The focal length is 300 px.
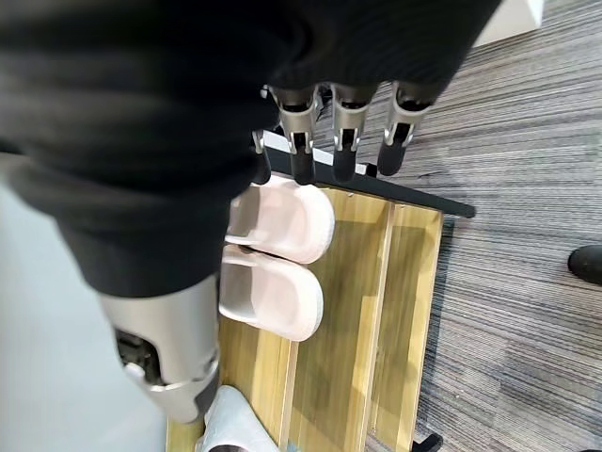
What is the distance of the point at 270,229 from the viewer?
0.376 metres

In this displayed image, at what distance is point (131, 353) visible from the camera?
6.2 centimetres

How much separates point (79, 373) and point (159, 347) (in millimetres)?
503

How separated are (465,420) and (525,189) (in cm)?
47.7

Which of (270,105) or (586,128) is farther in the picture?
(586,128)

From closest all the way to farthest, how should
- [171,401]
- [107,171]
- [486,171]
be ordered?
[107,171], [171,401], [486,171]

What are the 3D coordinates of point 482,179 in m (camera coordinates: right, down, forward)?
(0.397, -0.123, 0.604)

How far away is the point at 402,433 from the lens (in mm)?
615

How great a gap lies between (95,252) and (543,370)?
28.12 inches

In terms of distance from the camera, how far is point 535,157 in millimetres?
540

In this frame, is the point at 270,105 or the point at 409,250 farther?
the point at 409,250

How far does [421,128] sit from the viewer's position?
70.0cm

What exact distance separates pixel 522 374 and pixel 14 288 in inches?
32.63

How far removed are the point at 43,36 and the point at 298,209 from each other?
0.299 metres

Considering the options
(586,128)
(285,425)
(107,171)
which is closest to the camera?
(107,171)

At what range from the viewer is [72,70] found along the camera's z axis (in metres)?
0.037

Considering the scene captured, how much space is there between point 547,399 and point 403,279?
31.0 cm

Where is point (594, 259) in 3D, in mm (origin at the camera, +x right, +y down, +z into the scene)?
(485, 31, 462)

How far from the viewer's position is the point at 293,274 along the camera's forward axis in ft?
1.090

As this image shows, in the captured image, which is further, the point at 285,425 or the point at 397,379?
the point at 397,379

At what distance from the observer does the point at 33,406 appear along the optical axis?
40.9cm

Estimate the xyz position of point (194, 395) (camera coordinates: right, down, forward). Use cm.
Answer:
(-2.3, 3.9, 7.3)

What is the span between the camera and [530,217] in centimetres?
54.5
